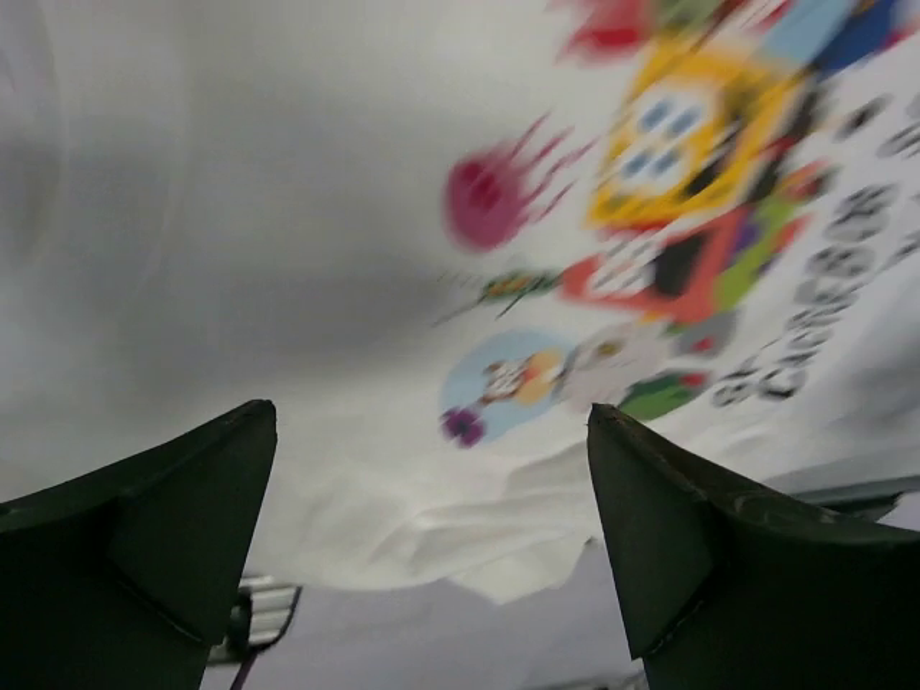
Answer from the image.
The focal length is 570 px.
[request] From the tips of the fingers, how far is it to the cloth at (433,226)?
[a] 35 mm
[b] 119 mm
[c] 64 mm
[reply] c
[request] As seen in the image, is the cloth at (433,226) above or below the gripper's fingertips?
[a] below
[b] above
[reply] b
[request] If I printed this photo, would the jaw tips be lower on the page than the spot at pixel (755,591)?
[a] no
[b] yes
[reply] a
